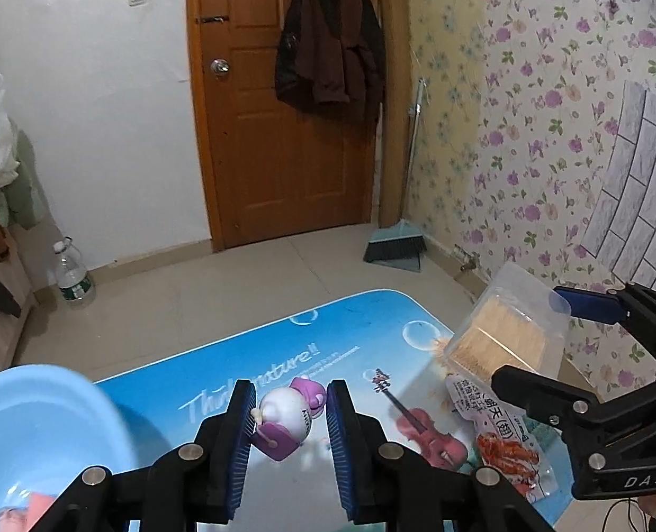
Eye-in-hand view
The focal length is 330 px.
Checking: how far is the point at (191, 106) from my camera right now in meters?

1.188

Compare the point at (386, 193) with the point at (127, 311): which one is closer to the camera?

point at (127, 311)

Under 2 metres from the camera, the point at (104, 193)?

Yes.

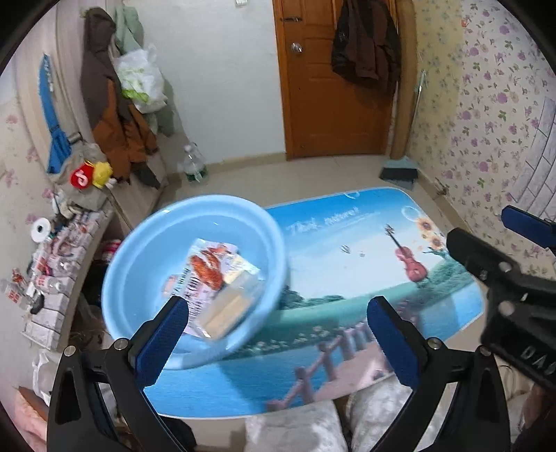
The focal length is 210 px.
Checking: how far is the point at (205, 257) from my camera right now in meters?

0.312

Compare the point at (196, 140) with the point at (205, 278): which one is closer to the camera?

point at (205, 278)

Under 0.8 metres from the camera, the point at (246, 61)?

No.

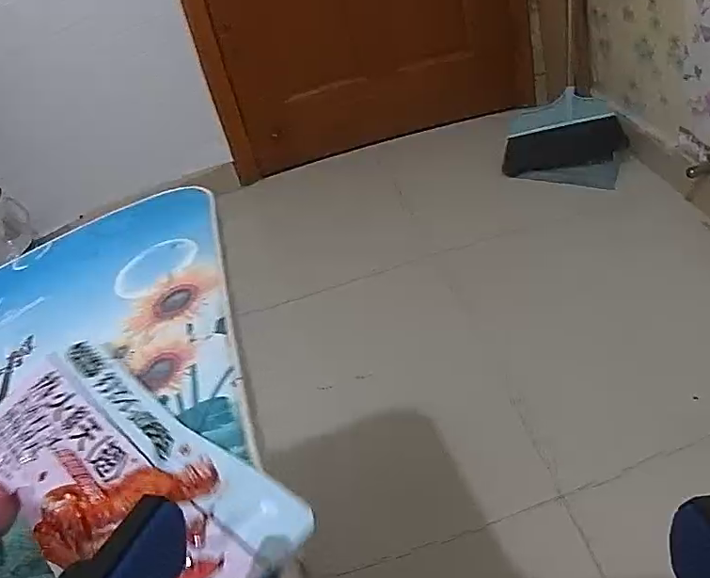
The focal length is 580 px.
Checking: how far is the point at (291, 104) from my camera right now in meters?

1.534

Compare the point at (614, 544) with the point at (250, 184): which one is closer to the camera?

point at (614, 544)

Under 2 metres from the camera, the point at (281, 383)?

Yes.

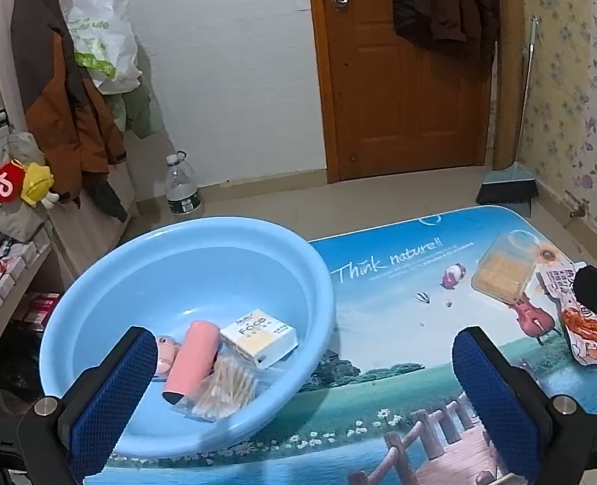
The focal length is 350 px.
Checking: how far is the point at (543, 198) from my camera right now in meters?

1.369

Compare the point at (232, 93) with the point at (96, 176): which one is closer to the camera?

point at (96, 176)

Under 3 metres from the camera, the point at (398, 24)?

Yes.

